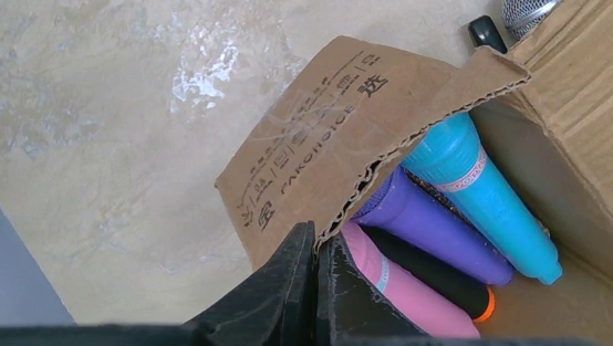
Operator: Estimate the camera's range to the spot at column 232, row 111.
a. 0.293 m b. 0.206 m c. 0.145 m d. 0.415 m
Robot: d.
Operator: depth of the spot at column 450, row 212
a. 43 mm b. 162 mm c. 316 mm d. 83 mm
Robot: c.
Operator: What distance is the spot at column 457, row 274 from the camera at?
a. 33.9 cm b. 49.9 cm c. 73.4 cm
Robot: a.
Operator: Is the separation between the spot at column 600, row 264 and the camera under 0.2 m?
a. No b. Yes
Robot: a.
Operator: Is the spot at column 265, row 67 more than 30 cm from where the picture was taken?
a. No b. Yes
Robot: b.
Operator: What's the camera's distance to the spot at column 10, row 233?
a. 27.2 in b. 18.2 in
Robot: b.
